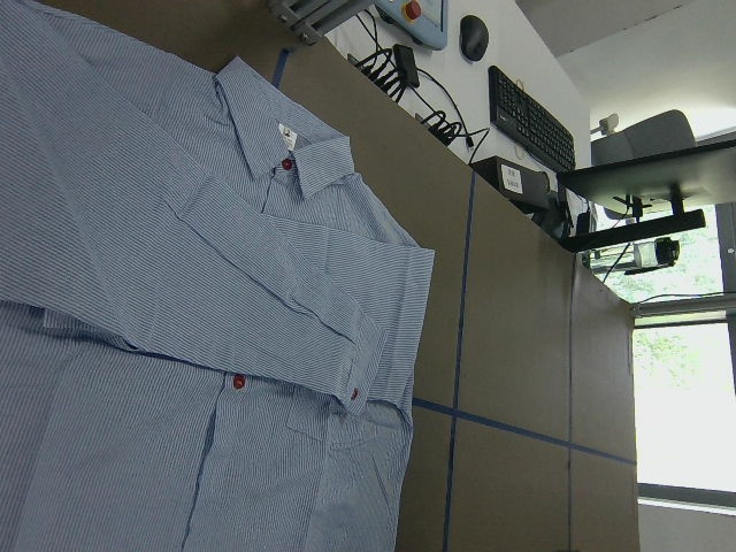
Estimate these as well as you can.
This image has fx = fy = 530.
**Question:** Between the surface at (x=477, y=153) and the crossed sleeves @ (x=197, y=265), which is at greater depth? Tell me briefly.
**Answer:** The farther one is the surface at (x=477, y=153).

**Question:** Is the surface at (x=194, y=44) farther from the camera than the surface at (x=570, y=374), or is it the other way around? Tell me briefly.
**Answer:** The surface at (x=570, y=374), it's more distant.

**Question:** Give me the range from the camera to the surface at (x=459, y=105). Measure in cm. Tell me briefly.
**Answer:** 111.0 cm.

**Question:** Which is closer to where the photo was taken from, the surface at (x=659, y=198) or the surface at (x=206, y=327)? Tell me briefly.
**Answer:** I'd say the surface at (x=206, y=327).

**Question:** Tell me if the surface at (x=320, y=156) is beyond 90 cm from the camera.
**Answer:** No.

